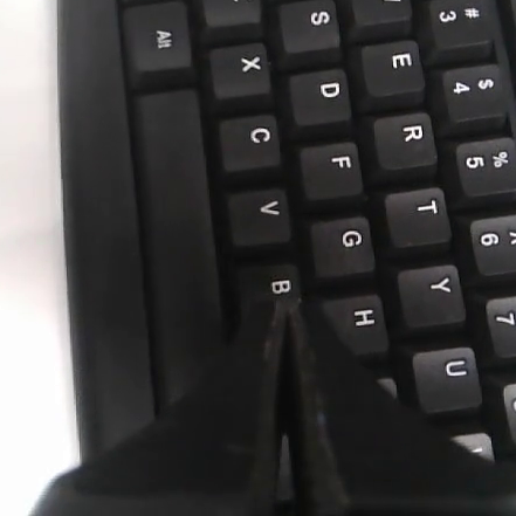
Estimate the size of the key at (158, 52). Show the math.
Actual span ≈ 2.2 cm
Endpoints: (153, 5), (163, 88)
Span in pixels = sqrt((163 - 153)^2 + (88 - 5)^2) = 84 px
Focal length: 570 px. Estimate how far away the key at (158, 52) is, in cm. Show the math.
Depth = focal length * actual span / span in pixels = 570 * 2.2 / 84 = 14.9 cm
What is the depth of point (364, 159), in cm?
14.1
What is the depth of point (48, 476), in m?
0.146
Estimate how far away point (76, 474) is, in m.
0.059
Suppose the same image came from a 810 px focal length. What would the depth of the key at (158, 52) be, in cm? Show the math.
Depth = focal length * actual span / span in pixels = 810 * 2.2 / 84 = 21.2 cm
